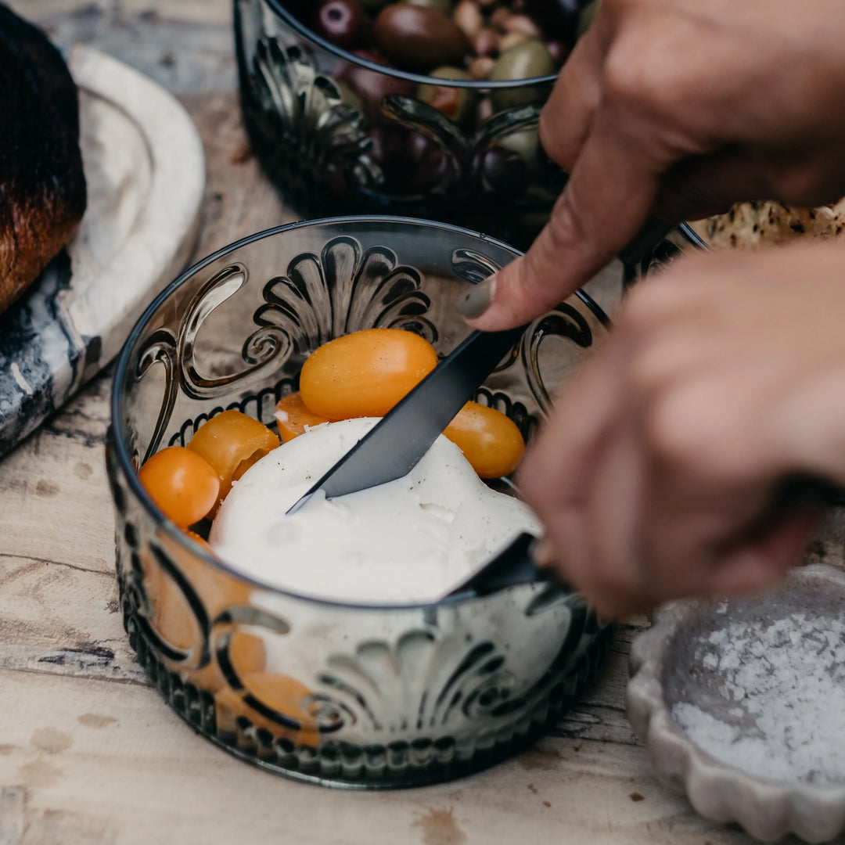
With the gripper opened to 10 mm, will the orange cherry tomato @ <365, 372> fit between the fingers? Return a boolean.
false
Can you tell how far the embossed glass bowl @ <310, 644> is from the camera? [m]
The estimated depth of the embossed glass bowl @ <310, 644> from the camera is 0.318 m.
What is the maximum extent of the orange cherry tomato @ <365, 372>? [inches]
The overall length of the orange cherry tomato @ <365, 372> works out to 1.5 in.
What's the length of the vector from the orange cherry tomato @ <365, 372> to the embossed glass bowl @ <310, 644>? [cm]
The 3D distance between the orange cherry tomato @ <365, 372> and the embossed glass bowl @ <310, 644> comes to 9.0 cm.
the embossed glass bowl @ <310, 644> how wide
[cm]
Measured across, the embossed glass bowl @ <310, 644> comes to 13.4 cm.
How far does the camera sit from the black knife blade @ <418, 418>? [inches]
The camera sees the black knife blade @ <418, 418> at a depth of 14.3 in.
